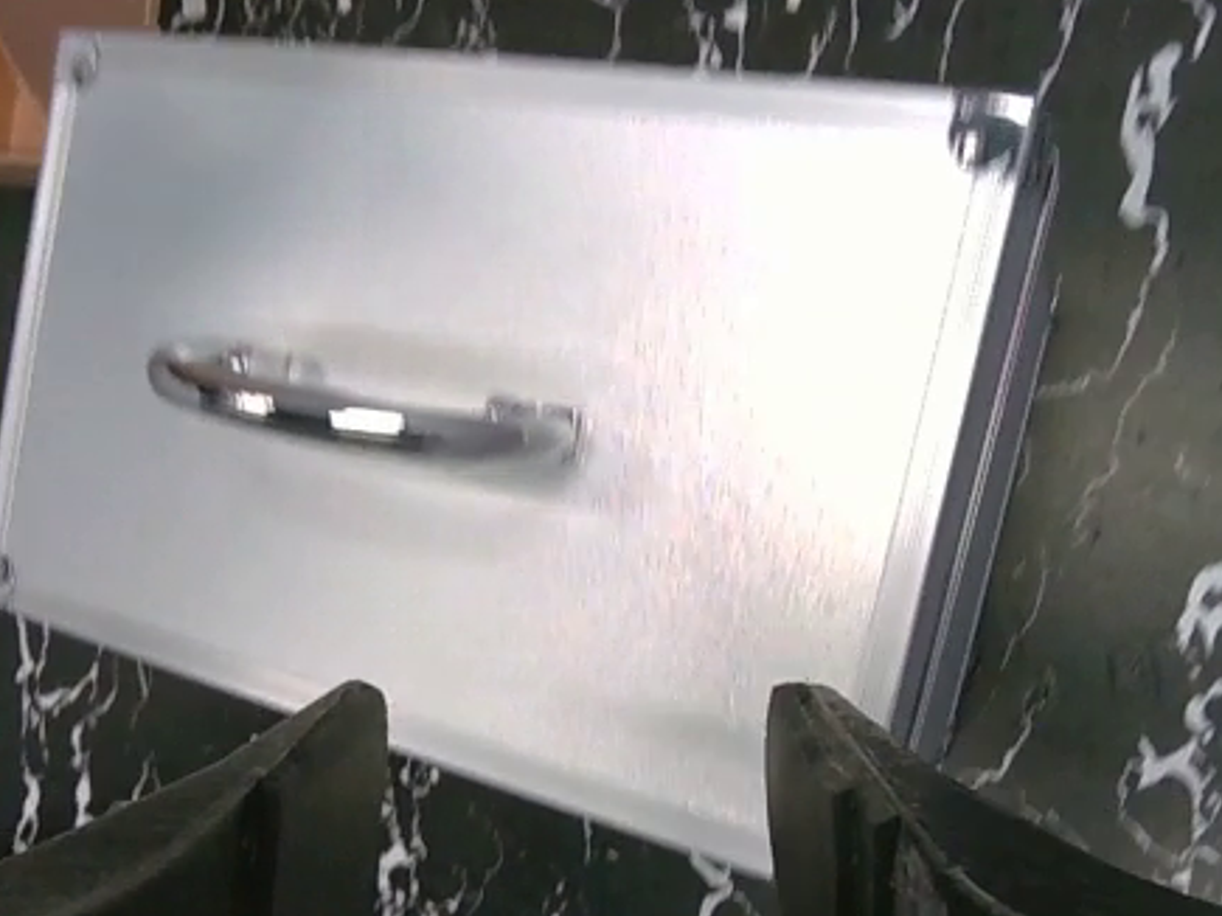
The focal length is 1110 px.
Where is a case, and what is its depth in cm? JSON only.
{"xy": [566, 403], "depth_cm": 23.5}
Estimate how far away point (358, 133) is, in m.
0.254
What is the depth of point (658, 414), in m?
0.227
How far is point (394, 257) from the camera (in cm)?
25.0
